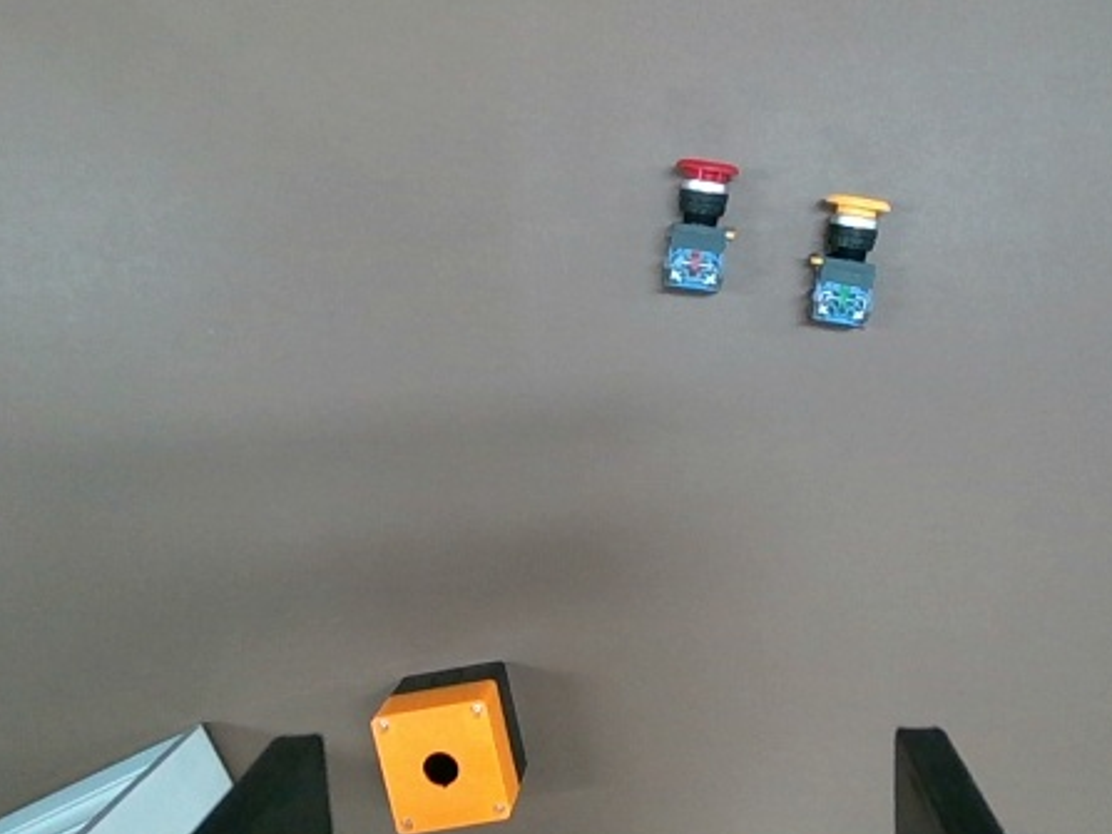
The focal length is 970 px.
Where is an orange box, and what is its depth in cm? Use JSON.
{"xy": [446, 730], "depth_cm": 57.9}
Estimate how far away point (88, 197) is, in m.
0.605
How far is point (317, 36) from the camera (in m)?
0.591
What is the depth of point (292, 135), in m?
0.599
